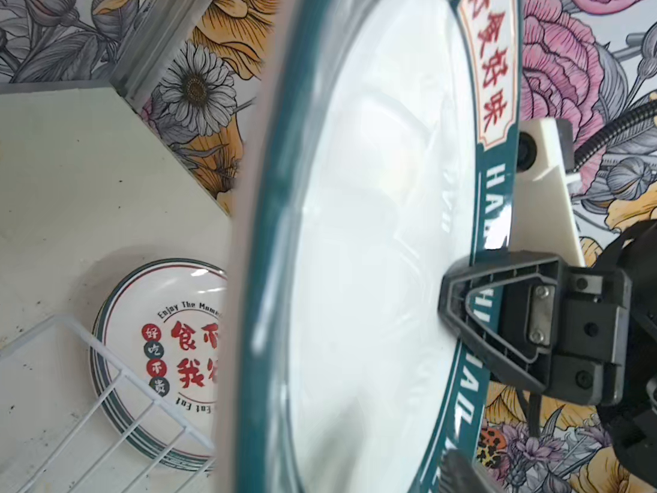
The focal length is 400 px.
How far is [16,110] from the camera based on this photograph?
460 mm

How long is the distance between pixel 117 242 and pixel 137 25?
0.30 metres

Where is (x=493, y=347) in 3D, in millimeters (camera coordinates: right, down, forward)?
(78, 44, 184)

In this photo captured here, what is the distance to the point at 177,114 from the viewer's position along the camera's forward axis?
650mm

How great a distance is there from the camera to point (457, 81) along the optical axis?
0.14 meters

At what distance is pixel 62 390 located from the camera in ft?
1.12

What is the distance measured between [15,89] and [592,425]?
0.90 meters

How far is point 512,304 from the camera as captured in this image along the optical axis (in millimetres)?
200

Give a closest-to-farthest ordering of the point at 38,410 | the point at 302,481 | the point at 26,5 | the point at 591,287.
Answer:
the point at 302,481, the point at 591,287, the point at 38,410, the point at 26,5

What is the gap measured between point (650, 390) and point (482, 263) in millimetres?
167

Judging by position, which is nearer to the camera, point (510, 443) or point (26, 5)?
point (26, 5)

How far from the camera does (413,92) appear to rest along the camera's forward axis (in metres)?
0.12

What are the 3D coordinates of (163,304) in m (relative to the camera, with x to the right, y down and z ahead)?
(-0.163, 0.054, 0.424)

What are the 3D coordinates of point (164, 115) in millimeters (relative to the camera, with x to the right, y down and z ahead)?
(-252, -190, 658)

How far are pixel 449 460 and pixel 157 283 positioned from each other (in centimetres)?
39.2

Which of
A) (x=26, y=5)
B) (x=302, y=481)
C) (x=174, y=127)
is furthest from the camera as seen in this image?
(x=174, y=127)

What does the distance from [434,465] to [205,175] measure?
592mm

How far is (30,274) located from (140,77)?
1.182 feet

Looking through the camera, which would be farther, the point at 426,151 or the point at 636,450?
the point at 636,450

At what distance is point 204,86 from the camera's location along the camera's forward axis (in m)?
0.62

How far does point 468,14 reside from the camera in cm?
13.1

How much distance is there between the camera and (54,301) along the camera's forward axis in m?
0.38

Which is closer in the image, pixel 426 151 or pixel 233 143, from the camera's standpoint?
pixel 426 151
